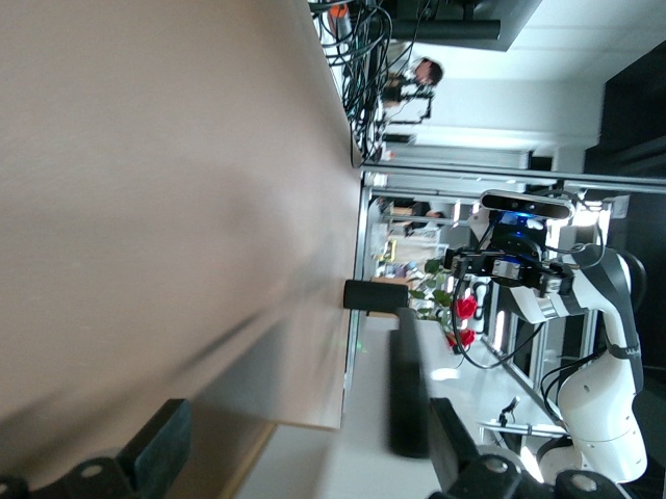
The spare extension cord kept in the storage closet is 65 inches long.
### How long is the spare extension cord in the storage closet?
The spare extension cord is 65 inches long.

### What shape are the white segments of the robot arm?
Rounded and tube-like

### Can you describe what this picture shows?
A sideways view of a lab-like room with a white robot arm, red flowers, a tangle of black cables, people in the background and dark gripper parts in front of a broad plain surface.

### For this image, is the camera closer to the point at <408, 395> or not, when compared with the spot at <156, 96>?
No

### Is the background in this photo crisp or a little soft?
A little soft

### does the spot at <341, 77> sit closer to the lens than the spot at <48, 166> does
No

